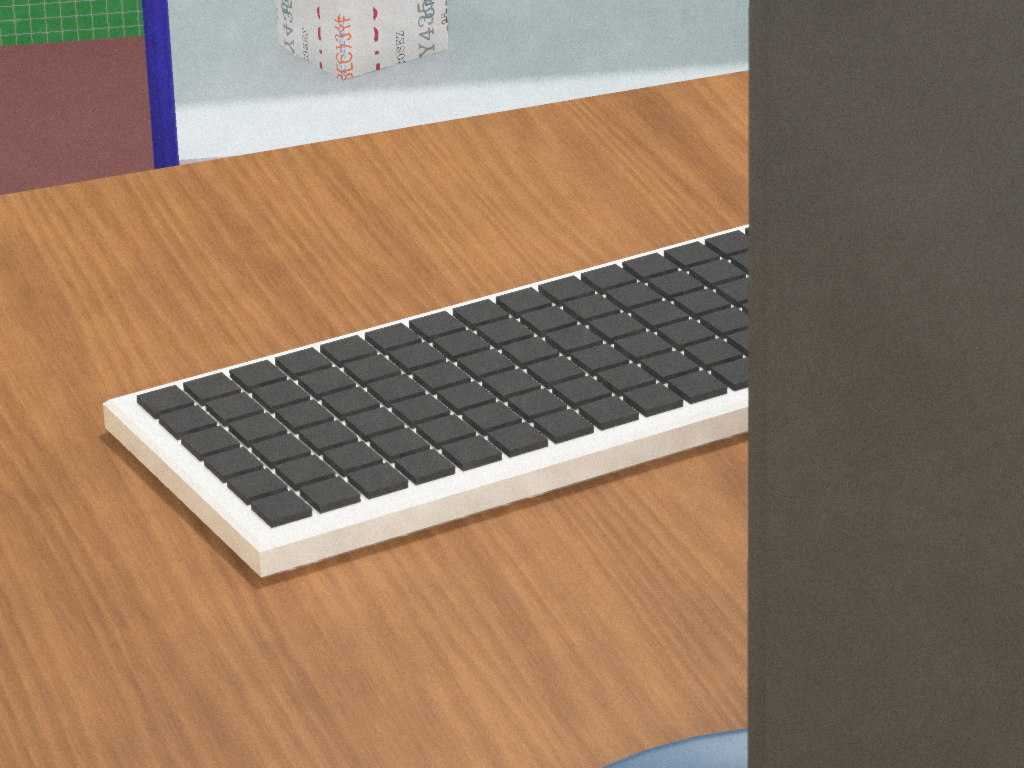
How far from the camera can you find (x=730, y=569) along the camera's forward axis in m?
1.350

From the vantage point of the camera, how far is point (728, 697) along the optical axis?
1.277 metres

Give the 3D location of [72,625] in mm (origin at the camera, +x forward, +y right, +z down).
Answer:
(1329, -149, 82)

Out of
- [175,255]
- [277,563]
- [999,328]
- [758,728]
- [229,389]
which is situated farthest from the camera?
[175,255]

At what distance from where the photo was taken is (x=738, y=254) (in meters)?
1.534

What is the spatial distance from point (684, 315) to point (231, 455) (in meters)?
0.195

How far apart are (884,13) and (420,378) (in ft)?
2.223

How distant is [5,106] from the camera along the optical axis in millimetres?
3519

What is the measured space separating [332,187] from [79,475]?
0.260 metres

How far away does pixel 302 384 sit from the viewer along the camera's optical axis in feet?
4.752

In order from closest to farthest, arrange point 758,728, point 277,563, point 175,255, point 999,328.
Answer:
point 999,328, point 758,728, point 277,563, point 175,255

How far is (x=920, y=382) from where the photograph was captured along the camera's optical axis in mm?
813

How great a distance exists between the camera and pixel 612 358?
1.457m

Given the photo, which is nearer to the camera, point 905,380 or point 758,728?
point 905,380

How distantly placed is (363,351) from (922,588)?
65.1 cm

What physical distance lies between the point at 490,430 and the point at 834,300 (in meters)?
0.598

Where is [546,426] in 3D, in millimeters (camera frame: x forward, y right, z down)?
(1411, 12, 15)

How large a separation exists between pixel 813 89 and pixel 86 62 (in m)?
2.850

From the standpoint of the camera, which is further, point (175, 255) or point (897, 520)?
point (175, 255)

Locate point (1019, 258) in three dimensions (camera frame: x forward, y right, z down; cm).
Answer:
(78.4, 10.2, -2.5)

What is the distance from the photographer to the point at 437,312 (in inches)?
59.13

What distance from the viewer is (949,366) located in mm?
807
